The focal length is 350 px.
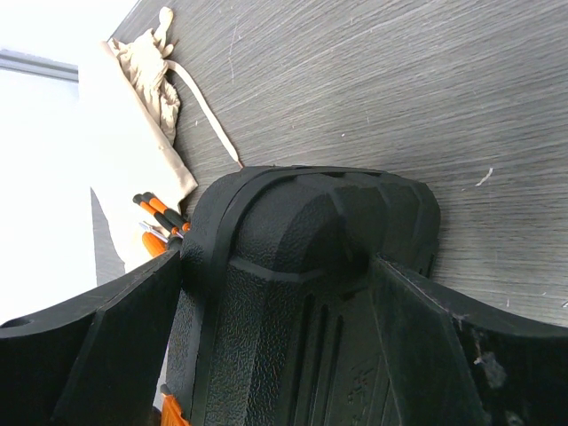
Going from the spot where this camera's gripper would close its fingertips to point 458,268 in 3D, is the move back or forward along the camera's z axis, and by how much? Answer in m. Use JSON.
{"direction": "forward", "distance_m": 0.052}

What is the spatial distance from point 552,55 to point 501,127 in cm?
3.7

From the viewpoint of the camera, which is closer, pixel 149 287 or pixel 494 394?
pixel 494 394

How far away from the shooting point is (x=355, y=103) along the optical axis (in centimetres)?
24.6

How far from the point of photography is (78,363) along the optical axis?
0.241ft

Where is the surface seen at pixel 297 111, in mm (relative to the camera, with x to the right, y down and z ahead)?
(15, -87, 288)

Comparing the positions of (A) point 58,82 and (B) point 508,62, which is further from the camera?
(A) point 58,82

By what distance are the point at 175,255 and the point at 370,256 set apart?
7.8cm

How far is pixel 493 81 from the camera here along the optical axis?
182 mm

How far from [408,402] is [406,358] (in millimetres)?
13

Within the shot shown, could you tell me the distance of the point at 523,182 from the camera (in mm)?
176

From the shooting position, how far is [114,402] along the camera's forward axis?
8.9 cm

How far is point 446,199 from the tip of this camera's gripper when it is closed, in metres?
0.118

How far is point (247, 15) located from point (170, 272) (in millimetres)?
290

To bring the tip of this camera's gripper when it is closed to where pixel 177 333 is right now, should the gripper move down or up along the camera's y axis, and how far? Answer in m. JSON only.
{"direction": "down", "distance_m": 0.031}

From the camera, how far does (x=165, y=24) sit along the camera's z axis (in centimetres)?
43.4

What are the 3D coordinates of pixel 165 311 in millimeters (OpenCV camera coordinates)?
(-42, 35, 127)

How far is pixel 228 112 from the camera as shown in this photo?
1.178ft

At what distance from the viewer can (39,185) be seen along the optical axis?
732mm

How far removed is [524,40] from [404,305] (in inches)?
6.17

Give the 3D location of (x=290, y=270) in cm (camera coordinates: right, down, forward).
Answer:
(0.4, 1.7, 11.0)

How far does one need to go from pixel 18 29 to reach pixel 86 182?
31.0cm

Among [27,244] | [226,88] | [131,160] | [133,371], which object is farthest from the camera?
[27,244]

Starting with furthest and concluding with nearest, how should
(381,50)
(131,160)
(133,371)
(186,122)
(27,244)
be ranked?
(27,244)
(131,160)
(186,122)
(381,50)
(133,371)

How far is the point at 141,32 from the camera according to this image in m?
0.510

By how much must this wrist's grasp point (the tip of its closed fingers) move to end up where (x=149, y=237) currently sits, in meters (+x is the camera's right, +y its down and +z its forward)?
(-0.175, 0.010, 0.326)

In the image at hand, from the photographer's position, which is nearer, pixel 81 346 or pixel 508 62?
pixel 81 346
